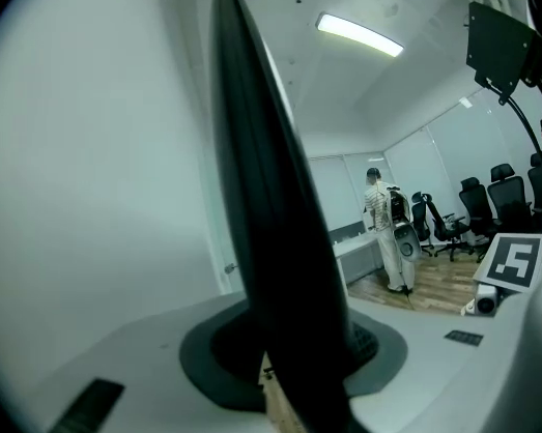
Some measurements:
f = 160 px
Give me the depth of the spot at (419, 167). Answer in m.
2.093

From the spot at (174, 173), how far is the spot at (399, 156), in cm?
371.4

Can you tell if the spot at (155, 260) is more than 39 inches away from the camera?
No.

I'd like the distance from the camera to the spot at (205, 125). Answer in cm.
233.8

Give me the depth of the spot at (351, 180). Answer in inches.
101.4

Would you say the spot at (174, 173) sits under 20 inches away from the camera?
No.

